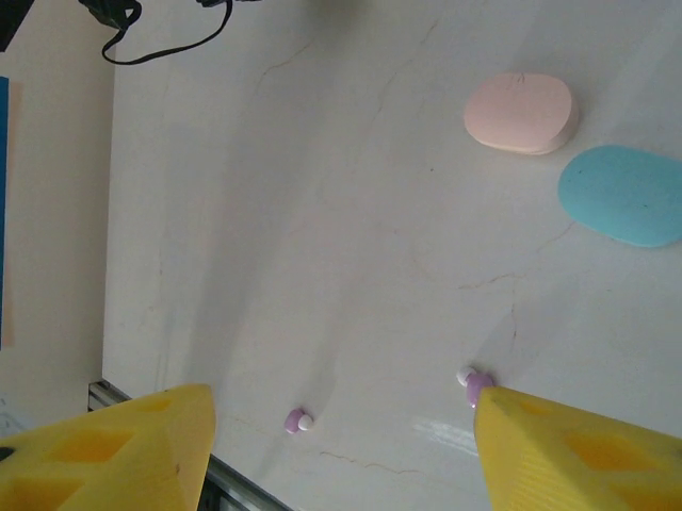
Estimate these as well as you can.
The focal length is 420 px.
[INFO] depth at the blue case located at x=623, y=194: 8 inches
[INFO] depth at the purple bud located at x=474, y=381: 10 inches
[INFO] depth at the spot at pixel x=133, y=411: 3 inches
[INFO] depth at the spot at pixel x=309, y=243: 14 inches
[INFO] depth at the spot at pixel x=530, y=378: 10 inches
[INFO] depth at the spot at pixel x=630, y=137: 8 inches
